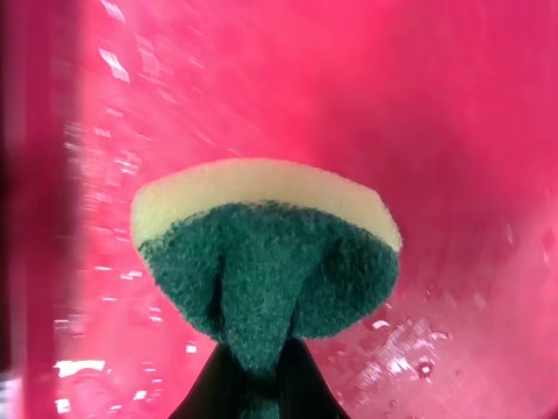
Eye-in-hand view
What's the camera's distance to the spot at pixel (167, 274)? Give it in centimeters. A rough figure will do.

about 8cm

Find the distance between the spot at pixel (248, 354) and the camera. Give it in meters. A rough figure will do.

about 0.08m

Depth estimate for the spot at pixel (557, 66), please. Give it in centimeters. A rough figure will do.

about 18cm

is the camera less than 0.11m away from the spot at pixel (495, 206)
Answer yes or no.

no

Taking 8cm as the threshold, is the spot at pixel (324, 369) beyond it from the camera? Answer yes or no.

yes

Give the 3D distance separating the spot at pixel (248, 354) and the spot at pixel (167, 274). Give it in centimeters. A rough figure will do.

about 2cm

